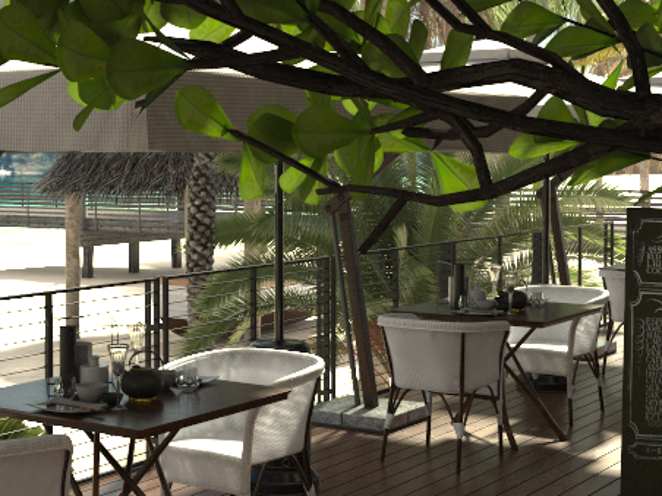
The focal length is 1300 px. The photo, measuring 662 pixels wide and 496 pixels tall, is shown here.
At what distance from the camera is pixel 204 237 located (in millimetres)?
14618

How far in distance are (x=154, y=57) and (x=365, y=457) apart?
692cm

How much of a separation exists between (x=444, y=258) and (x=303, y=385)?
477 cm

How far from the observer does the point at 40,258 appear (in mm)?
50463

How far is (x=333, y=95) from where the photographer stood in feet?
1.41

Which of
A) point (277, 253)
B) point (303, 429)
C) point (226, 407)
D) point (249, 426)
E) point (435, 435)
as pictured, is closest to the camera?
point (226, 407)

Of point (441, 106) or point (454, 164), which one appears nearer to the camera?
point (441, 106)

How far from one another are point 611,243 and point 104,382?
8819 mm

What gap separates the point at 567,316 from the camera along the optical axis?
292 inches

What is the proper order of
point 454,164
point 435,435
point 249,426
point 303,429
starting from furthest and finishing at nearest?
point 435,435
point 303,429
point 249,426
point 454,164

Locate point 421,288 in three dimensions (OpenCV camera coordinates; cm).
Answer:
(93, 43, 1389)

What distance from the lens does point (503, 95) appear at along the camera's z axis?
498 cm

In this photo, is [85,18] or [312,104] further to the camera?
[312,104]

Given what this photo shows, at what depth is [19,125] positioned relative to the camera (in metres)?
3.35

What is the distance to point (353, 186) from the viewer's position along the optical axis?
0.43m

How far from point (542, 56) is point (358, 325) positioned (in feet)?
25.4

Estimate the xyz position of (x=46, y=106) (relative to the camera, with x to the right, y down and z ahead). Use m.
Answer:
(-0.74, -0.37, 3.30)

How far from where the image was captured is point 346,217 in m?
8.13

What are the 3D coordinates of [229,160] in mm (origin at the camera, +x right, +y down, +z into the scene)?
(-1117, -965, 14213)

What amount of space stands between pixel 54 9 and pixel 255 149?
0.27 feet

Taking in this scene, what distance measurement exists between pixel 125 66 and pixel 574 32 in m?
0.18

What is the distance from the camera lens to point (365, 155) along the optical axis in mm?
443

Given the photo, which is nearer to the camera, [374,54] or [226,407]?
[374,54]
